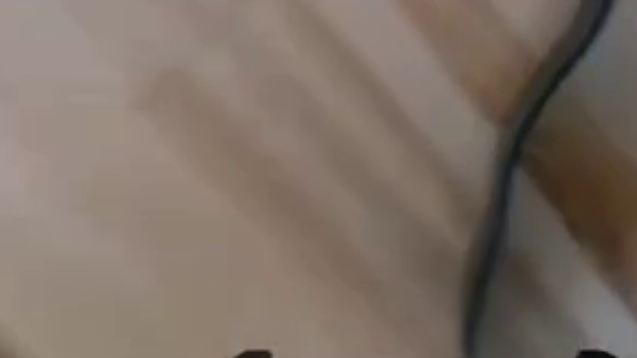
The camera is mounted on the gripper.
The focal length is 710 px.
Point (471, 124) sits 11.2 centimetres from the camera.
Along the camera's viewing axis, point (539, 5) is 10.7 centimetres out.
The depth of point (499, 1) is 10.7 centimetres.
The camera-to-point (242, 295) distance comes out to 12.2 centimetres.
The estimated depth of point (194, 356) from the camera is 12.6 centimetres.
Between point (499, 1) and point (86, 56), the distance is 6.3 centimetres.
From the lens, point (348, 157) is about 11.5 centimetres away.
